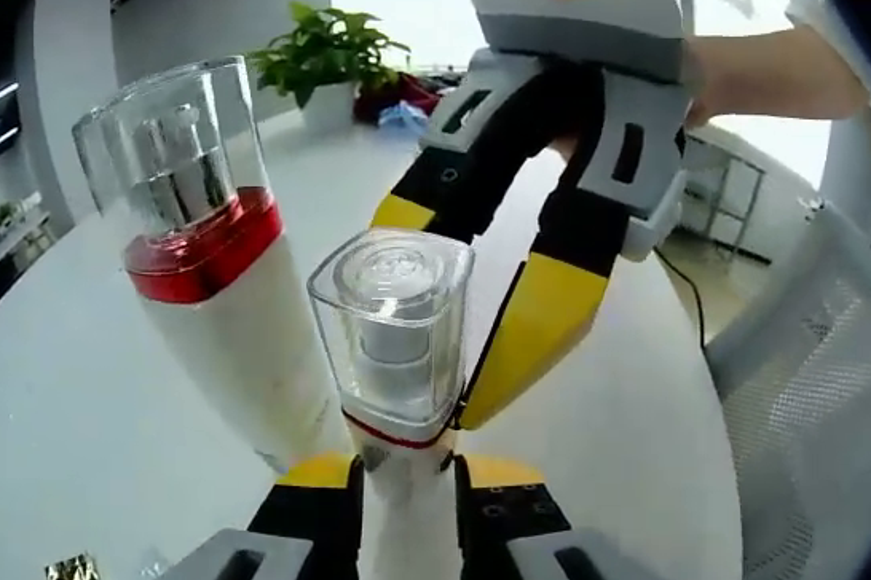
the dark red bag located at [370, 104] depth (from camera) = 75.7 cm
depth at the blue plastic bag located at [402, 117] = 59.7 cm
